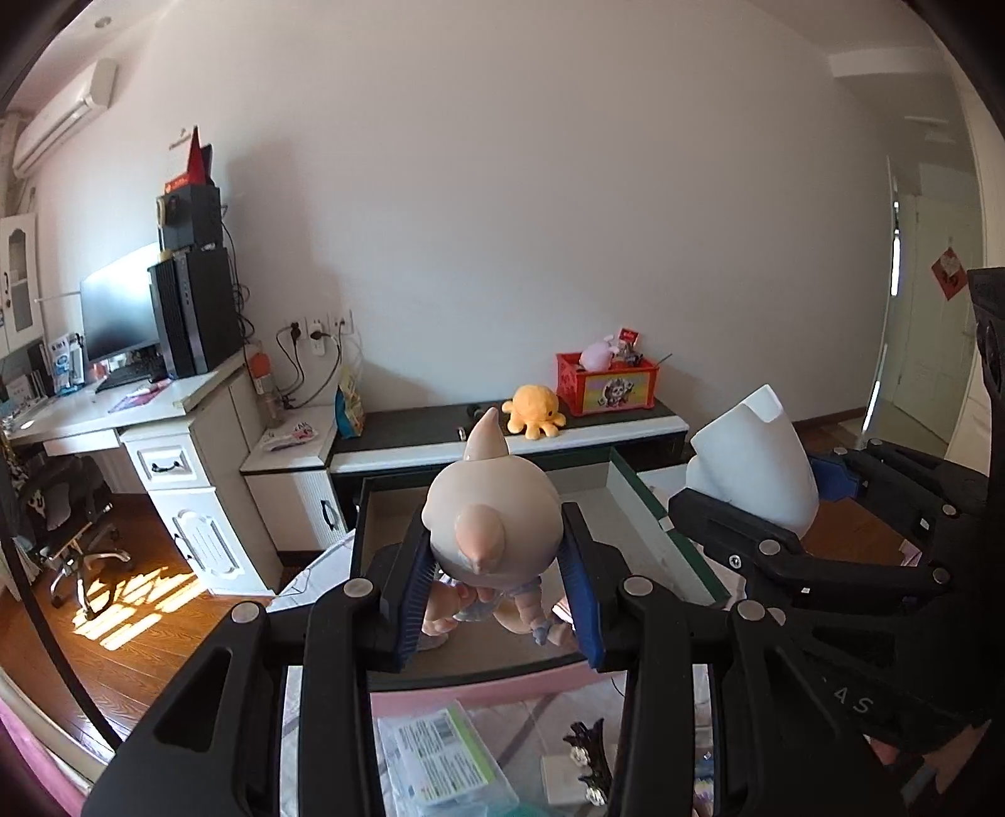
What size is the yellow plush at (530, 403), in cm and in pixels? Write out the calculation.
Actual span ≈ 16.2 cm
Edge pixels: (525, 385), (540, 435)
Span in the image = √((540 − 525)² + (435 − 385)²) = 52 px
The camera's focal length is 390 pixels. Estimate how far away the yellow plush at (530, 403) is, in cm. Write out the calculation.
Distance = focal length × actual span / span in the image = 390 × 16.2 / 52 = 121.5 cm
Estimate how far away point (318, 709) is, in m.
0.04
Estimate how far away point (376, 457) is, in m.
1.11
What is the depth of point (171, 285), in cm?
76.6
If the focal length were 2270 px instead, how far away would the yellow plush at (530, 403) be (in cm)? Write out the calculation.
Distance = focal length × actual span / span in the image = 2270 × 16.2 / 52 = 707.2 cm
